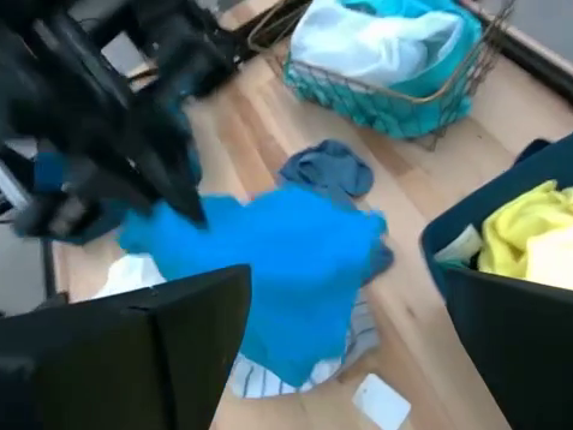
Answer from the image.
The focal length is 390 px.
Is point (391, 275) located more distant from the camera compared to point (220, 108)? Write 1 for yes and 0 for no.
0
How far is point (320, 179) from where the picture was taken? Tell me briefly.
20 in, roughly.
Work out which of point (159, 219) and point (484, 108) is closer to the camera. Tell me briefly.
Point (159, 219), it seems.
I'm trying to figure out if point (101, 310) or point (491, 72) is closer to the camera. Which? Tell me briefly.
Pretty sure it's point (101, 310).
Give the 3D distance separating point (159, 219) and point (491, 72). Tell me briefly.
Straight line: 19 in.
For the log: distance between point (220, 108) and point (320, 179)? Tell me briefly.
10 in or so.
